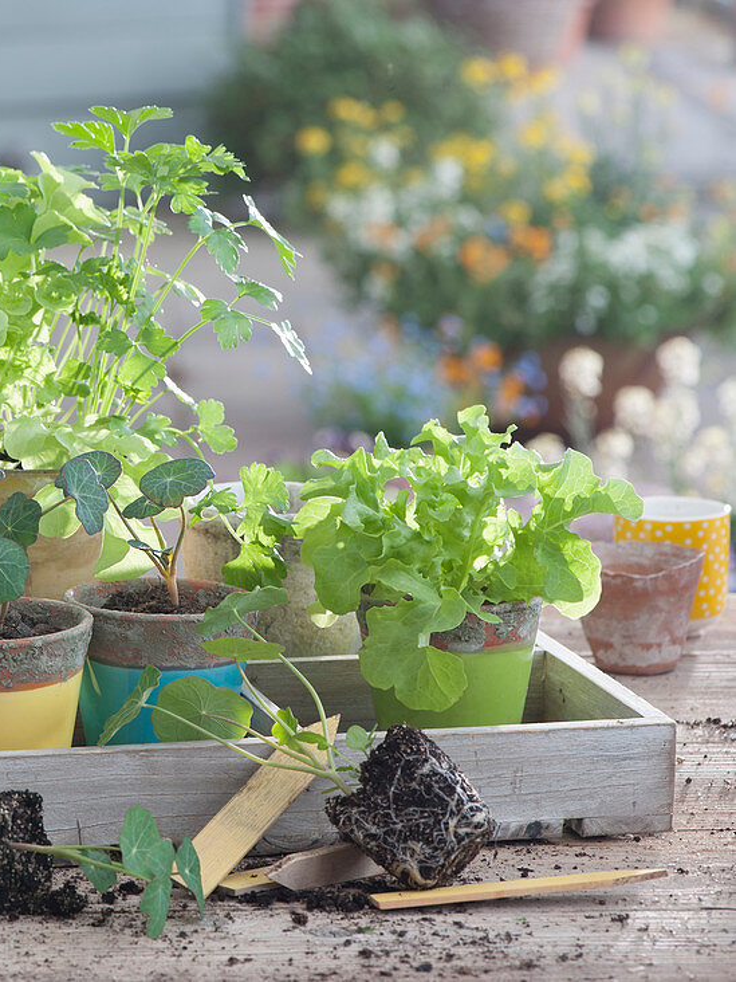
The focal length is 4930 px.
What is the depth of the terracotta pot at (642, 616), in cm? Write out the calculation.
Edges: (642, 542), (642, 674)
True size across the line of sight ≈ 8.1 cm
Apparent size = 674 - 542 = 132 px
Depth = focal length · true size / apparent size = 4930 · 8.1 / 132 = 302.5 cm
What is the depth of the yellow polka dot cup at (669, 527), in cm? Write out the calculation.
Edges: (689, 497), (689, 636)
True size across the line of sight ≈ 8.8 cm
Apparent size = 636 - 497 = 139 px
Depth = focal length · true size / apparent size = 4930 · 8.8 / 139 = 312.1 cm
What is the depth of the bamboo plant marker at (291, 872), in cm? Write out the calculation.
Edges: (222, 887), (369, 857)
True size across the line of sight ≈ 8.1 cm
Apparent size = √((369 - 222)² + (887 - 857)²) = 150 px
Depth = focal length · true size / apparent size = 4930 · 8.1 / 150 = 266.2 cm
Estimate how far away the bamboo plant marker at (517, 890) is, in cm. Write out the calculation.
Edges: (370, 904), (666, 873)
True size across the line of sight ≈ 15.9 cm
Apparent size = √((666 - 370)² + (904 - 873)²) = 298 px
Depth = focal length · true size / apparent size = 4930 · 15.9 / 298 = 263.0 cm
